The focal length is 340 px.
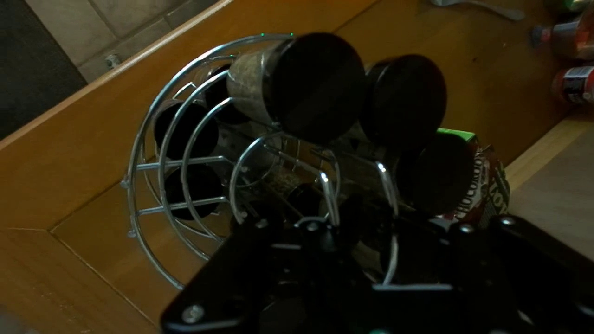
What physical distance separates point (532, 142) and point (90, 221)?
1.958 feet

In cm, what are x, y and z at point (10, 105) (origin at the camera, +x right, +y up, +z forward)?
(-81.9, 18.1, 96.8)

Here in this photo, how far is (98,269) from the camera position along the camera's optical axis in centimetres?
35.1

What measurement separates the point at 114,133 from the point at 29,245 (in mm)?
134

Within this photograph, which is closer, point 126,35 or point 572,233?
point 572,233

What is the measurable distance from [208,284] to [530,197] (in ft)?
1.583

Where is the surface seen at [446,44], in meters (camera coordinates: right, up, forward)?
(0.187, 0.158, 0.433)

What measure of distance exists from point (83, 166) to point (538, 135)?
0.603m

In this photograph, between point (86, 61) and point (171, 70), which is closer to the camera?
point (171, 70)

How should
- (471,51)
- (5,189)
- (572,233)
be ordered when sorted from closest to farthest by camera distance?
(5,189)
(572,233)
(471,51)

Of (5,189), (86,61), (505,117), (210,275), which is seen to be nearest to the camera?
(210,275)

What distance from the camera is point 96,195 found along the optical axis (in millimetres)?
334

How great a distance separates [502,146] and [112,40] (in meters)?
1.072

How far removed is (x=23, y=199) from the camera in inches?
12.37

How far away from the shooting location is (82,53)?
1.008 m

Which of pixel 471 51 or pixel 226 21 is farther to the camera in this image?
pixel 471 51

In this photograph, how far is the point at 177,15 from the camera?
107.6cm

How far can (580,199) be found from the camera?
0.410 m

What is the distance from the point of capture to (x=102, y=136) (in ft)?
1.066

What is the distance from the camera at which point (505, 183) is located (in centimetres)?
40.5

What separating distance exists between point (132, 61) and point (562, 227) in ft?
1.629

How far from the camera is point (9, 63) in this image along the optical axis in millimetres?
949

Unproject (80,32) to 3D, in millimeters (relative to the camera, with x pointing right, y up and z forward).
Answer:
(-639, 400, 997)
